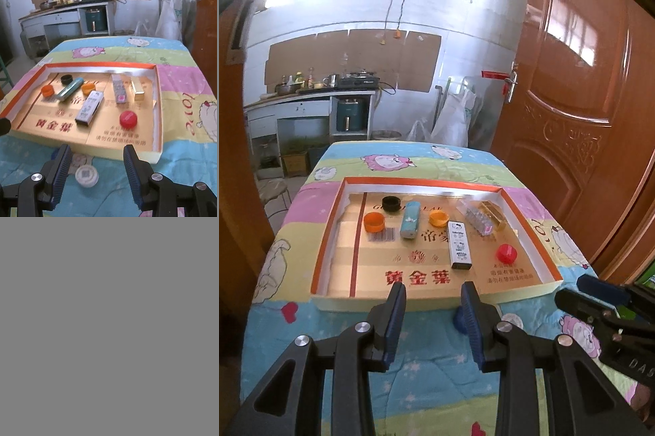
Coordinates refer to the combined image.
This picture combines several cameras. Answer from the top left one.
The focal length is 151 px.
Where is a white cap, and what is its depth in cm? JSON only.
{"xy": [87, 176], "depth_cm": 18.2}
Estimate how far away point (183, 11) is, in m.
1.099
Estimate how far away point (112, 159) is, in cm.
20.7
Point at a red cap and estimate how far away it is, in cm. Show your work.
Position in the image: (128, 118)
Edge pixels: (128, 110), (128, 130)
Span in the image = 130 - 110 = 20 px
True span ≈ 3.2 cm
Depth = focal length × true span / span in the image = 151 × 3.2 / 20 = 24.2 cm
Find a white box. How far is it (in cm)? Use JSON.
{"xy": [89, 108], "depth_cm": 26.8}
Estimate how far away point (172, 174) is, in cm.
17.5
